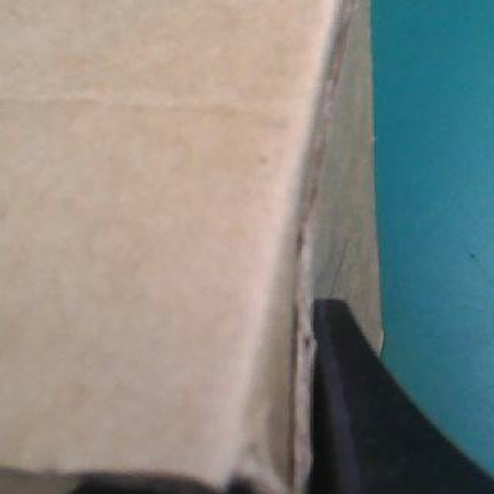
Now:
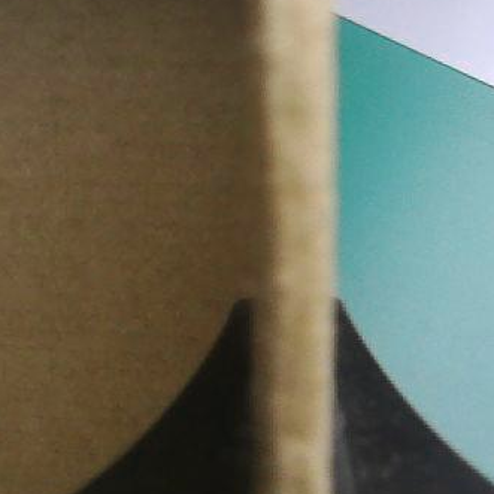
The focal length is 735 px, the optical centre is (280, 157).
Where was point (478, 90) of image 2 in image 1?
out of view
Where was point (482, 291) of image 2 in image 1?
out of view
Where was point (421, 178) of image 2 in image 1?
out of view
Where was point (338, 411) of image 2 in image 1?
on the gripper
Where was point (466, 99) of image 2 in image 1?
out of view
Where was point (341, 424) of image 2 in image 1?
on the gripper
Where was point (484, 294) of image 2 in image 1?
out of view
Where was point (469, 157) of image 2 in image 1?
out of view
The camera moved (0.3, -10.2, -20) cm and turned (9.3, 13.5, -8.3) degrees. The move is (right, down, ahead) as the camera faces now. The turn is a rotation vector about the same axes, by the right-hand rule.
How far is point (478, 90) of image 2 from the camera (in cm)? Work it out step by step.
Match in image 1: out of view, so can't triangulate
Depth by eye ≈ 63.1 cm
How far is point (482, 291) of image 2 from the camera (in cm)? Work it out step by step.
Match in image 1: out of view, so can't triangulate
Depth by eye ≈ 52.6 cm
